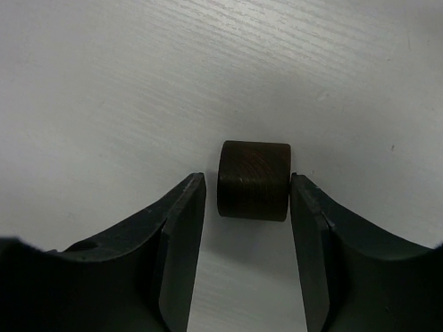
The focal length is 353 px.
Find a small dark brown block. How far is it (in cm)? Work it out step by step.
Position in the image: (253, 180)
Edge pixels: (250, 218), (257, 142)
Apparent span = sqrt((257 - 250)^2 + (218 - 142)^2) = 76 px
Actual span ≈ 3.3 cm
Distance from the camera = focal length * actual span / apparent span = 353 * 3.3 / 76 = 15.3 cm
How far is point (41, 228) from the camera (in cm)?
17.4
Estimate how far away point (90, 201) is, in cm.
16.9
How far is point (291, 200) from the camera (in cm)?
15.0
